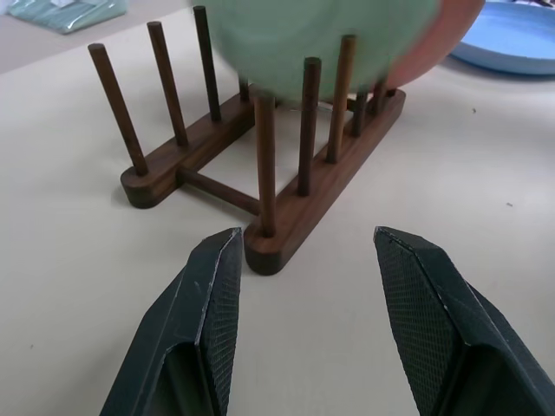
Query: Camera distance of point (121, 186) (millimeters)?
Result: 231
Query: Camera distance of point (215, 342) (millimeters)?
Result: 67
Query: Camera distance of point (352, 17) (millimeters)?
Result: 178
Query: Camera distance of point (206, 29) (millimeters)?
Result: 217
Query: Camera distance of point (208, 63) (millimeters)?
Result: 230
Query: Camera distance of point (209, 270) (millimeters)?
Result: 73
